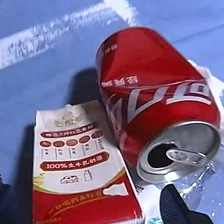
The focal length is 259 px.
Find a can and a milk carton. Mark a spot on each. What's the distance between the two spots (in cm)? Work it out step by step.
Can: pixel (153, 93), depth ≈ 14.4 cm
Milk carton: pixel (82, 181), depth ≈ 13.6 cm
Difference in the image plane ≈ 6.3 cm
Depth difference = 14.4 - 13.6 = 0.8 cm
Total distance = sqrt(difference in the image plane^2 + depth difference^2) = sqrt(6.3^2 + 0.8^2) = 6.4 cm
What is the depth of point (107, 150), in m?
0.155
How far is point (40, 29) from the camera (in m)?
0.275
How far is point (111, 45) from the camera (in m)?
0.189
